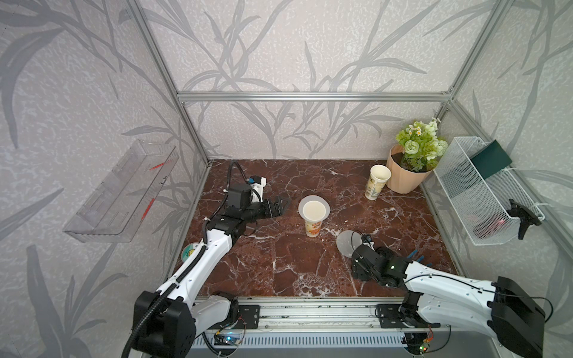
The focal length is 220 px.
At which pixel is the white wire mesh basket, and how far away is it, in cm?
(488, 198), 64.5 cm
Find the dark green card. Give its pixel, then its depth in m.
(490, 160), 0.735 m
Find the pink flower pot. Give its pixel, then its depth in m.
(400, 179), 0.993 m
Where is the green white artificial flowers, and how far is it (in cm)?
(422, 147), 87.9 cm
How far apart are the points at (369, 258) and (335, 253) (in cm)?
26.4
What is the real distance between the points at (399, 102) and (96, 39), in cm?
109.5
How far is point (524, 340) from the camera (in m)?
0.405
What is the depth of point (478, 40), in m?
0.795
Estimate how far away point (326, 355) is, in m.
0.703
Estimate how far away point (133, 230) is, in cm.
60.2
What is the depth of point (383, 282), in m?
0.611
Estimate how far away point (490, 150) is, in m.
0.739
